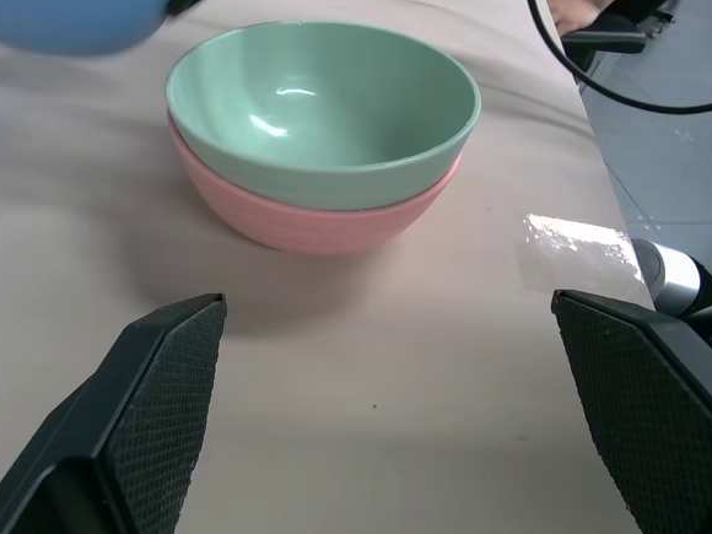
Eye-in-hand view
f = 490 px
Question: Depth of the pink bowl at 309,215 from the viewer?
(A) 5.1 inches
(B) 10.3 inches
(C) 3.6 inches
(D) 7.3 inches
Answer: D

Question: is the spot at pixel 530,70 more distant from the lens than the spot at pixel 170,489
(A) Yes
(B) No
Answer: A

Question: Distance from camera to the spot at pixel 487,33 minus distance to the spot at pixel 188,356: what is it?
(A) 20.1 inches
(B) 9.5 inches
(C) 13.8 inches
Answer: C

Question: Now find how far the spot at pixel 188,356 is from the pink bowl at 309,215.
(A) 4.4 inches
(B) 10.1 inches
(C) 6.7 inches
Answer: A

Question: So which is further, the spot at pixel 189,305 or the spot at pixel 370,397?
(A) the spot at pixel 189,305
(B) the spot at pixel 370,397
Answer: B

